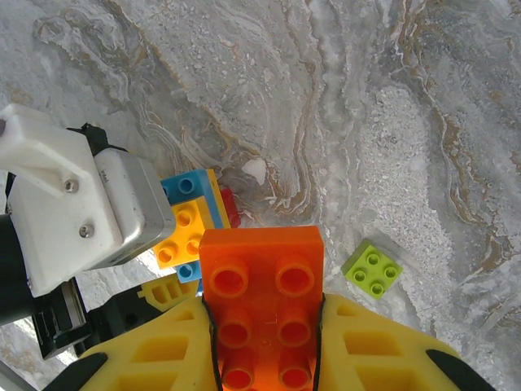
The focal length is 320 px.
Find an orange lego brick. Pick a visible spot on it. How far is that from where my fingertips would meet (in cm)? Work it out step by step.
Where the fingertips would meet: pixel (265, 316), depth ≈ 9.3 cm
Orange lego brick: pixel (263, 274), depth ≈ 8.5 cm
Ahead = object depth - fingertip depth = 8.5 - 9.3 = -0.8 cm
Right of the fingertips ≈ -0.1 cm
Down from the fingertips ≈ -1.4 cm
Total distance = sqrt(ahead^2 + right^2 + down^2) = sqrt((-0.8)^2 + (-0.1)^2 + (-1.4)^2) = 1.6 cm
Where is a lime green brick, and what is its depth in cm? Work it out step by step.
Position in the image: (369, 269)
Edge pixels: (353, 255), (389, 286)
Span in pixels = sqrt((389 - 353)^2 + (286 - 255)^2) = 48 px
Actual span ≈ 3.5 cm
Distance = focal length * actual span / span in pixels = 320 * 3.5 / 48 = 23.3 cm
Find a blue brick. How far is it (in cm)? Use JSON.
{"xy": [181, 187], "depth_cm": 18.7}
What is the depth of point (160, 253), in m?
0.172
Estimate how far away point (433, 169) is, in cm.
24.7
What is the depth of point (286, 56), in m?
0.250
